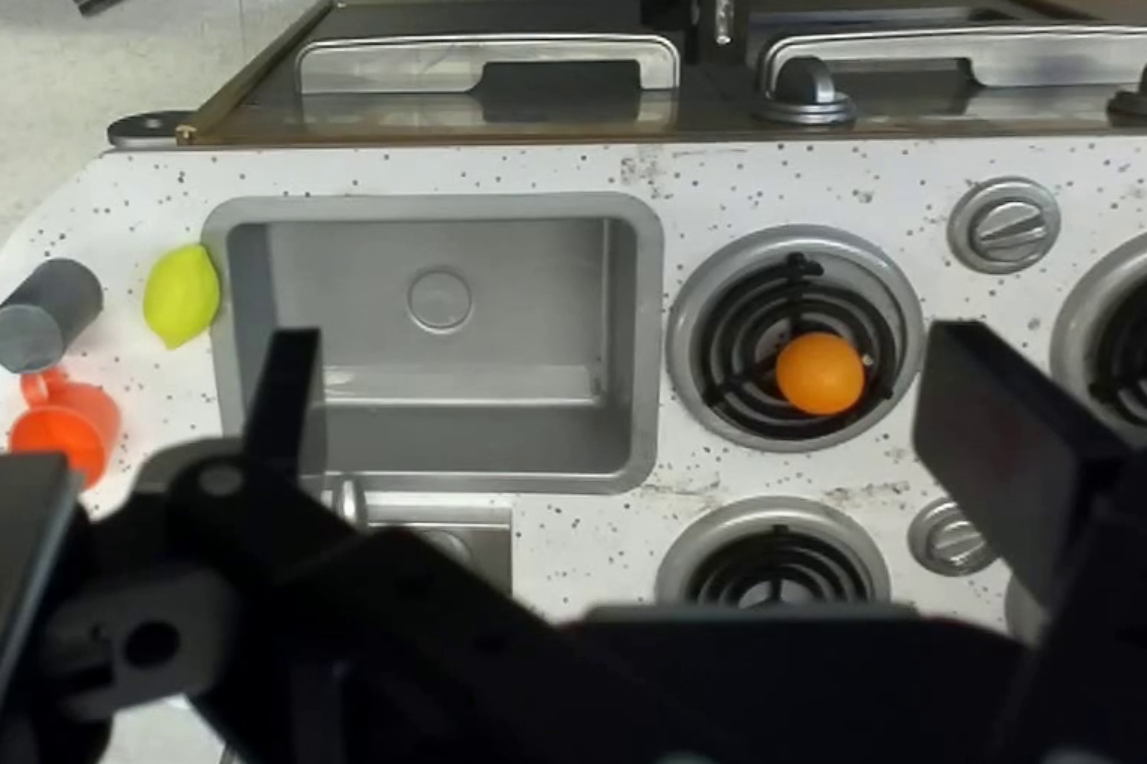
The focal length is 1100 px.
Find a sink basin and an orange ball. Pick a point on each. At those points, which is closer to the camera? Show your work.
Sink basin: pixel (443, 480), depth ≈ 65.0 cm
Orange ball: pixel (820, 375), depth ≈ 58.5 cm
Depths: 58.5 < 65.0
Closer: orange ball
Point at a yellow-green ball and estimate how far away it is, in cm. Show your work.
Location: (183, 294)
Opposite edges: (165, 254), (197, 336)
Size in pixels = sqrt((197 - 165)^2 + (336 - 254)^2) = 88 px
Real size ≈ 4.7 cm
Depth = focal length * real size / size in pixels = 1100 * 4.7 / 88 = 58.8 cm
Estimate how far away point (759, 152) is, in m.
0.566
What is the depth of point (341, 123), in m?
0.634
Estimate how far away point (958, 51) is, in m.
0.682
